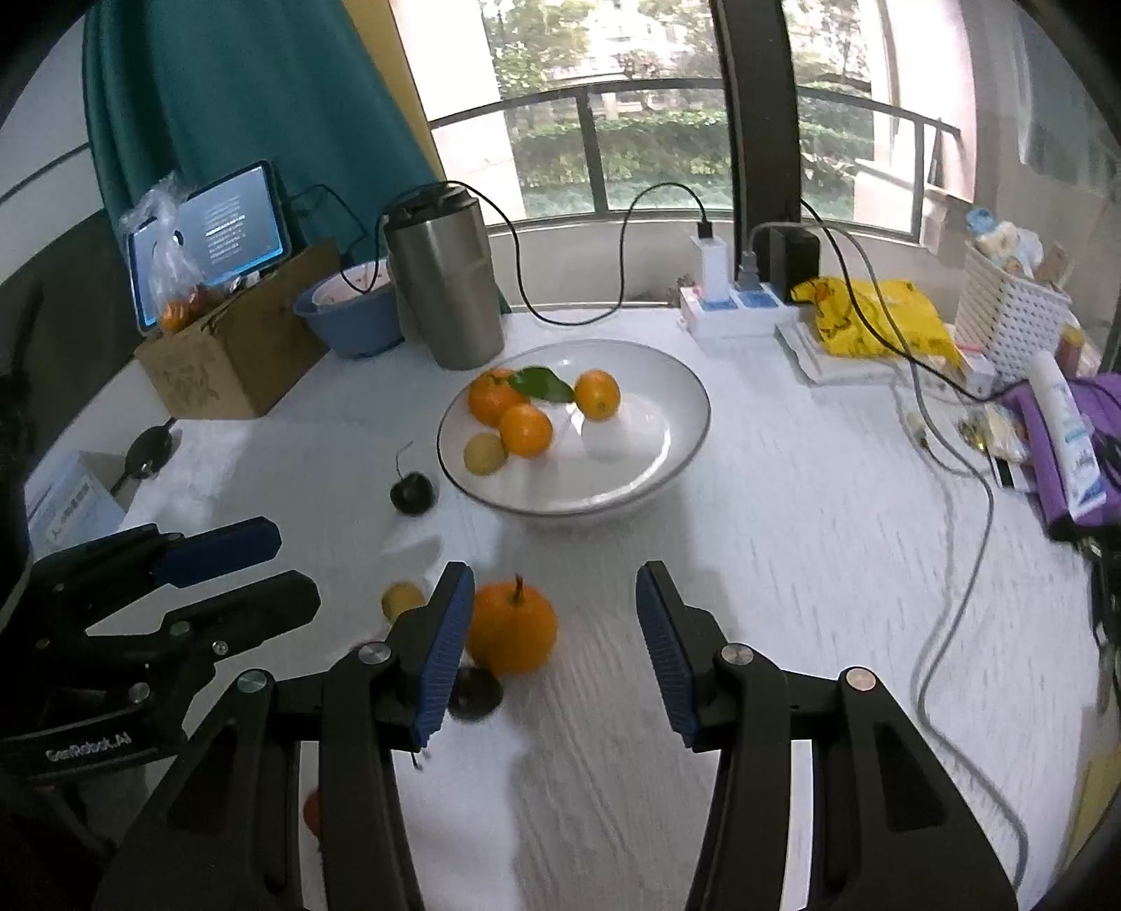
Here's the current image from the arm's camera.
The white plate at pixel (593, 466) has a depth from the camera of 0.27 metres.
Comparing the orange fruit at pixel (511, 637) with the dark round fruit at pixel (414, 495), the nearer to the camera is the orange fruit.
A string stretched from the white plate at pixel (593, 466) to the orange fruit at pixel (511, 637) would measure 0.13 metres.
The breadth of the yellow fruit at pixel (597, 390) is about 0.03 metres.
